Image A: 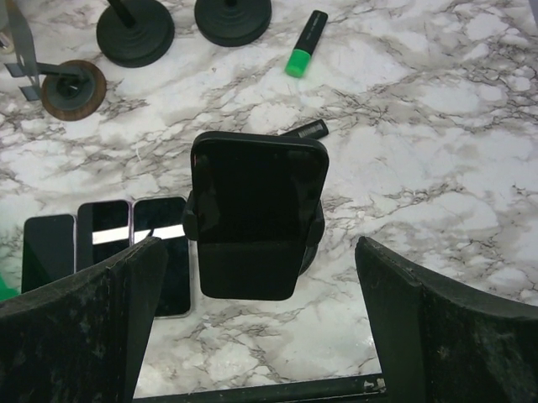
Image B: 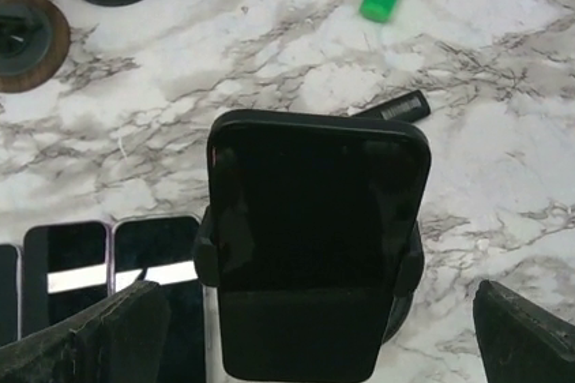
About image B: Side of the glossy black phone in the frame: left.
